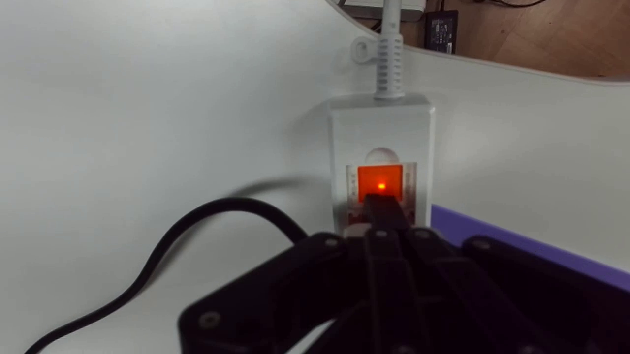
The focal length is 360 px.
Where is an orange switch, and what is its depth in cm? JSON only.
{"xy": [379, 177], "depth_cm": 17.2}
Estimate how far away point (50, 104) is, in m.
0.208
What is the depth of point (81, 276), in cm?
25.5
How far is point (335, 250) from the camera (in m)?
0.116
